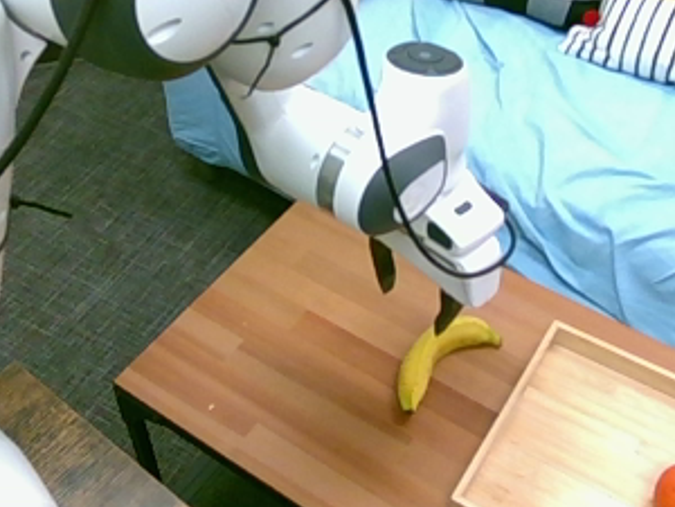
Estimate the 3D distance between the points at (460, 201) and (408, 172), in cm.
13.0
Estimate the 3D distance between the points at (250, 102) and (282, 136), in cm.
5.9
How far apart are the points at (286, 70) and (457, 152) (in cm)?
29.5
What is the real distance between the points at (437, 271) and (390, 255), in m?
0.102
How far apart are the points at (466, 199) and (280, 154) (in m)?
0.197
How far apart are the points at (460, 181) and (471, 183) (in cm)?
2.2
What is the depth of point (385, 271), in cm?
104.2
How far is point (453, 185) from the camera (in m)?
0.871
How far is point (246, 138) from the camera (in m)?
0.821
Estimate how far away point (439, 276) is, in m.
0.937
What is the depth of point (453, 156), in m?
0.843
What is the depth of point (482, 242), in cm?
88.4
